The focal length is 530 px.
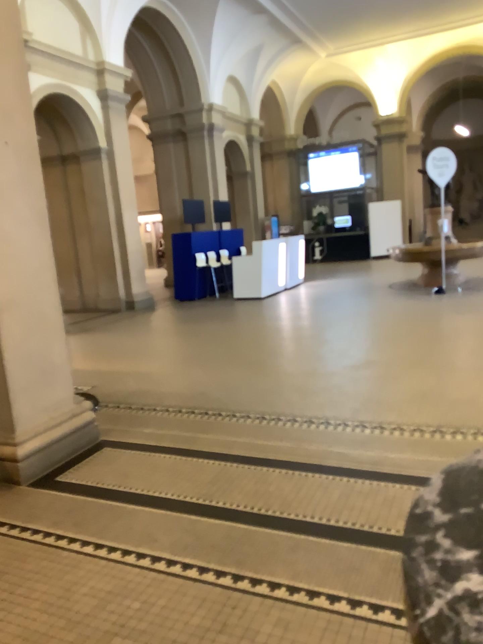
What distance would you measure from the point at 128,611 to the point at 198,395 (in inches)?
101

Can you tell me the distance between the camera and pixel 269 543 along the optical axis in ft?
7.82

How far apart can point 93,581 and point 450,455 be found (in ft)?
6.71

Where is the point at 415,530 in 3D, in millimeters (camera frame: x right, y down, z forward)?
(159, 197, 484)

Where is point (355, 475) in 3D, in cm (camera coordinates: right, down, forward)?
(63, 89, 295)

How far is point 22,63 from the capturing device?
3355 millimetres

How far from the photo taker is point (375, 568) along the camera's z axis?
2.14 meters

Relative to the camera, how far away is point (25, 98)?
3334 millimetres

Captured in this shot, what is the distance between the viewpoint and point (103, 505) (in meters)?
2.84

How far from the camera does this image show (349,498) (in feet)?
8.89

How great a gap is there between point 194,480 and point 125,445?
790mm

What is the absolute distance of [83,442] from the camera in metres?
3.61

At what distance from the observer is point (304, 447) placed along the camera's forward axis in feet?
11.3

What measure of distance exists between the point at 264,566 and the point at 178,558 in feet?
1.26

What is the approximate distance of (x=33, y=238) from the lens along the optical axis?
11.1 feet

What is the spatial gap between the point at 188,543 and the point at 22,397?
1.52 m

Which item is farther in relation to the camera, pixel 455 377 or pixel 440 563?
pixel 455 377

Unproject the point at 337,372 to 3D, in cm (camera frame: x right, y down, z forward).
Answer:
(89, 53, 489)

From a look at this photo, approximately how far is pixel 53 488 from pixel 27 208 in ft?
5.62
